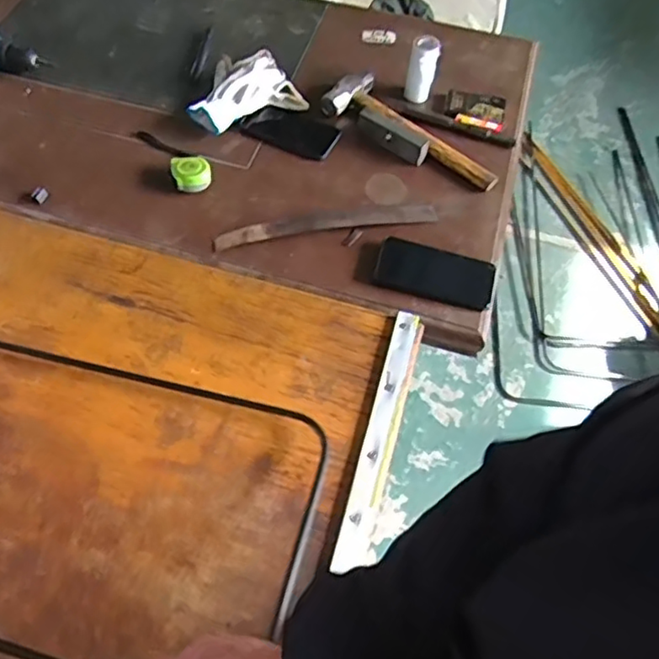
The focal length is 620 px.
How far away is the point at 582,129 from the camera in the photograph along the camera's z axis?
219.5 cm

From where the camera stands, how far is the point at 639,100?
2278 millimetres

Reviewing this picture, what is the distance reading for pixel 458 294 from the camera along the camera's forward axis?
2.901 ft

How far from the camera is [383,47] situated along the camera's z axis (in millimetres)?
1190

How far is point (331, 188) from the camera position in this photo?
3.219 feet

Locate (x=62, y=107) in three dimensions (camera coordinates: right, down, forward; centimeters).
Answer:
(-45.5, -37.8, 103.9)

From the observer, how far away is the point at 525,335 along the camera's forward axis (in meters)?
1.76

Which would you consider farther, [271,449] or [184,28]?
[184,28]

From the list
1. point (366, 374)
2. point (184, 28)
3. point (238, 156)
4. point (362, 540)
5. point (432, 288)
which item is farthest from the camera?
point (184, 28)

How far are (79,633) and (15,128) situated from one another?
2.590ft

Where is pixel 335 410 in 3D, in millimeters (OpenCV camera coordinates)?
(7, 101, 779)

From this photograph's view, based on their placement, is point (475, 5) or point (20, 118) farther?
point (475, 5)

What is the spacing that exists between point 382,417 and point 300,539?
177mm

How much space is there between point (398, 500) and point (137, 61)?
3.603ft

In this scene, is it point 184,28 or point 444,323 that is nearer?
point 444,323

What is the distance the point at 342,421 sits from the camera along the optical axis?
2.523 feet

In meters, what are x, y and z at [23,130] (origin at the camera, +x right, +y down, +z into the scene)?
(-0.505, -0.328, 1.004)

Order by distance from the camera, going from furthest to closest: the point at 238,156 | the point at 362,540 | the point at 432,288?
the point at 238,156 > the point at 432,288 > the point at 362,540

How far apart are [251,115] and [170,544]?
27.63 inches

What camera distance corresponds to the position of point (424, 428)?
5.230 ft

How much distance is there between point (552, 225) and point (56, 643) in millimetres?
1772

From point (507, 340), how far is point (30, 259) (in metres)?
1.27

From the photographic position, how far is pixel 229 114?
1011 mm
